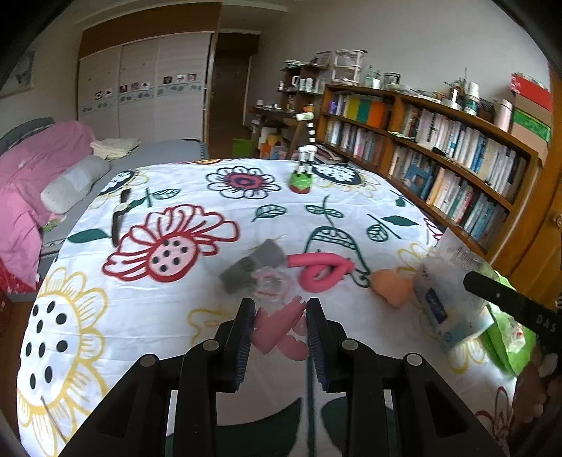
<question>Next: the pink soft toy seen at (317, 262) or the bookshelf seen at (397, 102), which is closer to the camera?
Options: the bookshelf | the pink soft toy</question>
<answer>the pink soft toy</answer>
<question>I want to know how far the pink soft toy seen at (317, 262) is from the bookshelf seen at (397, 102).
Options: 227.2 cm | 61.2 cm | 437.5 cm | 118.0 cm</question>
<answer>118.0 cm</answer>
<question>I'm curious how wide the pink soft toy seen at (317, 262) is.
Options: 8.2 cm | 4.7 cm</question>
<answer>4.7 cm</answer>
